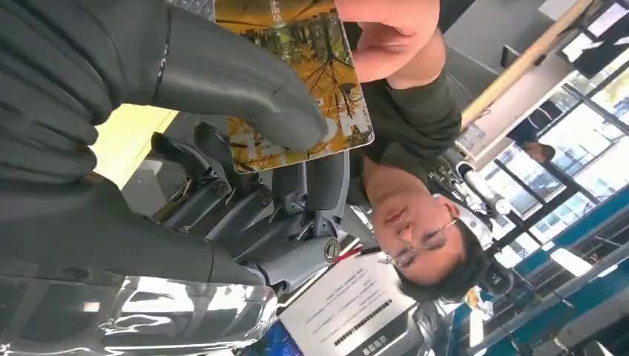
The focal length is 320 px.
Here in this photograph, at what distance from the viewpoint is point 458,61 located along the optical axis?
249.2 cm

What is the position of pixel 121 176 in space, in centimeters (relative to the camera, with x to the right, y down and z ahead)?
(-38.5, -0.7, 63.4)

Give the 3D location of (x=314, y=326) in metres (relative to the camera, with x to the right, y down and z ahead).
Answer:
(-0.022, 3.365, 7.351)

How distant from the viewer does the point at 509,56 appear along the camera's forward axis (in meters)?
2.254

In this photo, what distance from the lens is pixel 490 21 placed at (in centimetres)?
240.5

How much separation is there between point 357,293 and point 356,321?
61.1 centimetres

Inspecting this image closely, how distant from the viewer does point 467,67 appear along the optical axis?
8.100 ft

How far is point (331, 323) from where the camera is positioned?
7.255m

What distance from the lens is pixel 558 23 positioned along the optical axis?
81.33 inches

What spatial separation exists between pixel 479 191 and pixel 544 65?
4.411ft

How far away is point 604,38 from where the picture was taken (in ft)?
7.767

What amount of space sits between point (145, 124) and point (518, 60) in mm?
2339

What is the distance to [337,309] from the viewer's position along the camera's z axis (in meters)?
7.254

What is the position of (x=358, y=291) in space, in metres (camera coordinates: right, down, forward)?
(0.975, 2.480, 7.175)

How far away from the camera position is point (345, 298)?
7.235 meters
